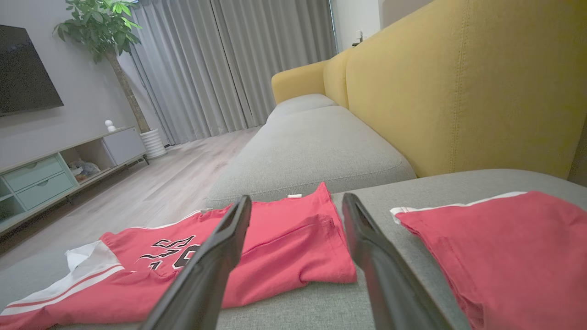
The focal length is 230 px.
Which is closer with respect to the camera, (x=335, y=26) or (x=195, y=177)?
(x=195, y=177)

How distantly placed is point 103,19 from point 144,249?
327.4 cm

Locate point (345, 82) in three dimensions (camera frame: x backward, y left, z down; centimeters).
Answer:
(-146.1, -33.2, -65.6)

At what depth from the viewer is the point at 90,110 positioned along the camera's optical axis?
2.42m

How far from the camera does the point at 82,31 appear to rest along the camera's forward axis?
2.29 metres

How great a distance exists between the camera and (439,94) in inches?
18.34

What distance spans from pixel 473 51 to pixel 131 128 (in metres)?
3.09

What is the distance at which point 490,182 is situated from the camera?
1.091 feet

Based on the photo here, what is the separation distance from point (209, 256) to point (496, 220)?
241 millimetres

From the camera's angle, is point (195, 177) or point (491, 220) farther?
point (195, 177)

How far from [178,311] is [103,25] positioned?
3.52 meters

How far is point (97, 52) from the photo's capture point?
2.49 m

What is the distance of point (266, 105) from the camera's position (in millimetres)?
3447

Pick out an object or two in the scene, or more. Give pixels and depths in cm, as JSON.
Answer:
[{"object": "yellow sofa backrest", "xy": [458, 83], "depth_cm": 42.4}]

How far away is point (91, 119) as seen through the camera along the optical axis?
7.902 feet

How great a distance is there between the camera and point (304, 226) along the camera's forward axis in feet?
0.86

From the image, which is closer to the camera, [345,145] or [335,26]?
[345,145]

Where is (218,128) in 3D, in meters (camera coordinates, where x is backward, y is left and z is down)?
(-3.595, 1.195, -0.882)
